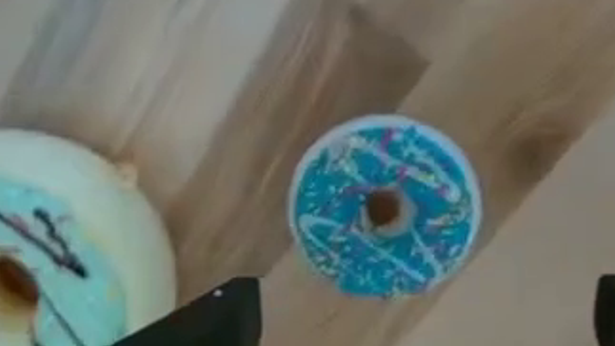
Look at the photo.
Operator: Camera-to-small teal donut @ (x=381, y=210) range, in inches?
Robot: The small teal donut @ (x=381, y=210) is at a depth of 6.0 in.
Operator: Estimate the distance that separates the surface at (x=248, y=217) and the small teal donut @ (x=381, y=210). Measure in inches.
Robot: Going straight from the surface at (x=248, y=217) to the small teal donut @ (x=381, y=210) covers 1.6 in.
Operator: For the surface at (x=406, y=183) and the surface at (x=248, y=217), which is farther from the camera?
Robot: Of the surface at (x=406, y=183) and the surface at (x=248, y=217), the one with the larger depth is the surface at (x=248, y=217).
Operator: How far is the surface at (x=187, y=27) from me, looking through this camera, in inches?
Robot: The estimated depth of the surface at (x=187, y=27) from the camera is 6.5 in.
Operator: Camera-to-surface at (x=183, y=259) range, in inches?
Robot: The surface at (x=183, y=259) sits 7.1 in from the camera.
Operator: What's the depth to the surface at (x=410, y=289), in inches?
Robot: The distance between the lens and the surface at (x=410, y=289) is 6.1 in.
